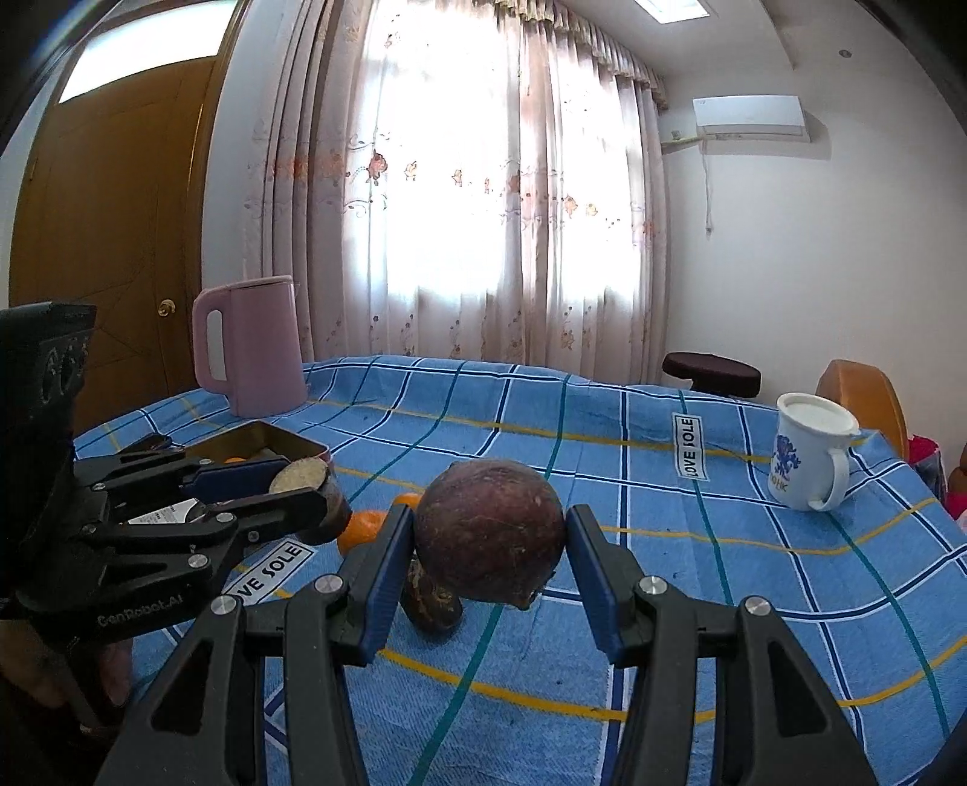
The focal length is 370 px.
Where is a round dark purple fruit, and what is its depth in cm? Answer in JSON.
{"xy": [490, 539], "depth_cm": 9.8}
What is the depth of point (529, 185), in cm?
135.1
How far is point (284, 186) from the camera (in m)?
0.840
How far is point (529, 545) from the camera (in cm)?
10.0
